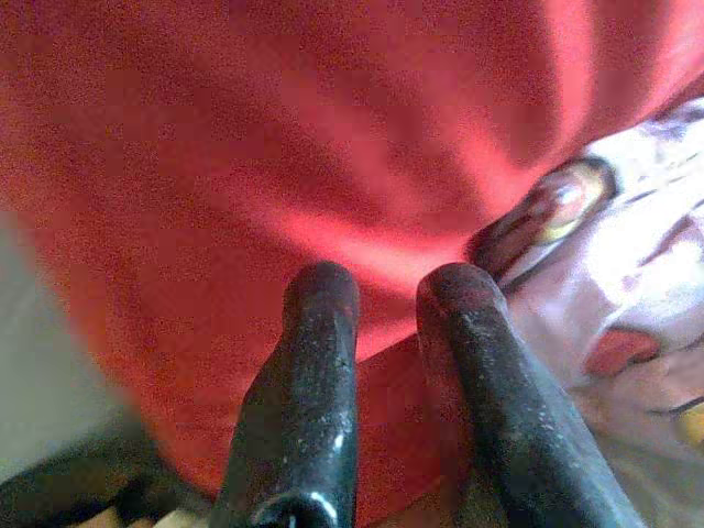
Calculate the distance from pixel (329,363) to pixel (504,384). In m, please. Digits only. 0.025
How much distance separates the camera from pixel (23,339)? In m, please. Digits only. 0.334
How far into the scene is pixel (329,363), counting from the camera? In m, please. Digits only. 0.065
please estimate depth for pixel (187,386)
In m, please. Digits only. 0.232
What's the distance between pixel (576,384) and pixel (187,386)? In m, please. Digits only. 0.284
How much distance separates the camera from pixel (658,320)? In m, please. Digits only. 0.309
Could you work out the distance between pixel (23,339) and pixel (658,320)? In m, please. Digits only. 0.464
